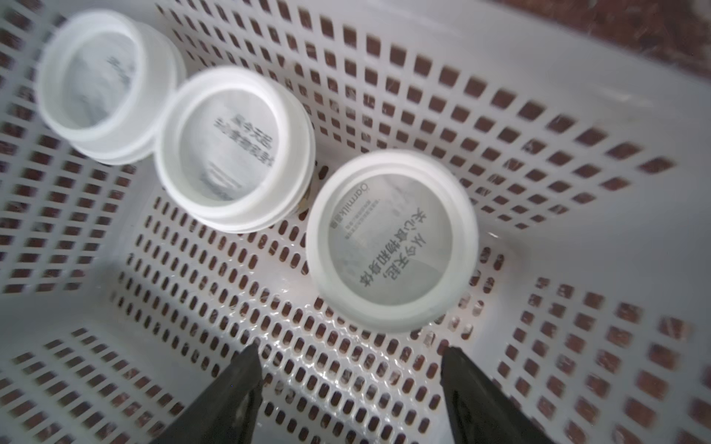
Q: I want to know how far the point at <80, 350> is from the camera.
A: 174 millimeters or so.
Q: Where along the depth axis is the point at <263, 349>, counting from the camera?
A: That's 181 millimeters.
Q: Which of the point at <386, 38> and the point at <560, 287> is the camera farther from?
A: Probably the point at <560, 287>.
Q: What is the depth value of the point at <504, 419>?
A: About 61 millimeters.
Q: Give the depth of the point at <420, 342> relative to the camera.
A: 166 millimeters or so.
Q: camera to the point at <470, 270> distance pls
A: 91 millimeters from the camera.
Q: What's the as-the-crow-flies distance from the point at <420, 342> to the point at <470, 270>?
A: Approximately 95 millimeters.
